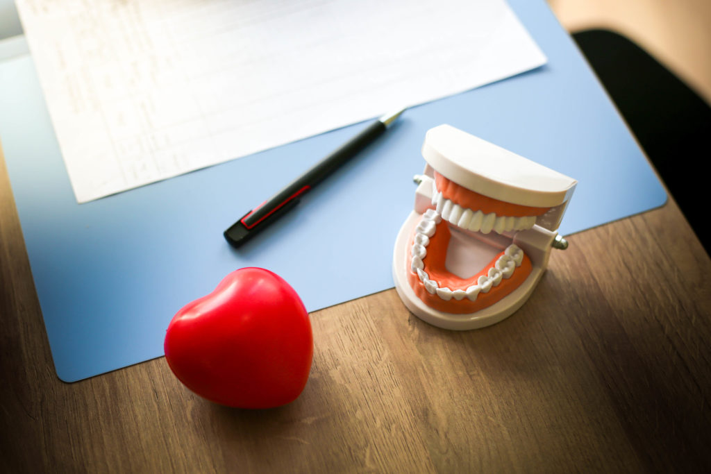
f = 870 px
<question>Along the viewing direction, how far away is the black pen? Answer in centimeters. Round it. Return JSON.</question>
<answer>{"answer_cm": 45}</answer>
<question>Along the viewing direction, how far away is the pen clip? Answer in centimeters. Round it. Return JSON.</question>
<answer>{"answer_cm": 45}</answer>
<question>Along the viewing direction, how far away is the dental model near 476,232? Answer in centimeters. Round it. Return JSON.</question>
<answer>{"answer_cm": 43}</answer>
